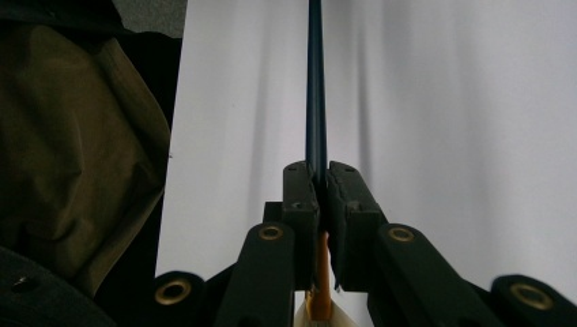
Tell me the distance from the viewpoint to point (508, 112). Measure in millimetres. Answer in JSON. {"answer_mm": 204}
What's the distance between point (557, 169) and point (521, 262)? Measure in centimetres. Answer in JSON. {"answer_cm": 6.7}
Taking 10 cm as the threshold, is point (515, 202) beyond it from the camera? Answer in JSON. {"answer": true}
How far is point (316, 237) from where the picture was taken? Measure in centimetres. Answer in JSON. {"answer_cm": 7.9}
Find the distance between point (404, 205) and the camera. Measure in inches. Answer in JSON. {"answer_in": 7.6}
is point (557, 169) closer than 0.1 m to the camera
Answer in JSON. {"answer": false}
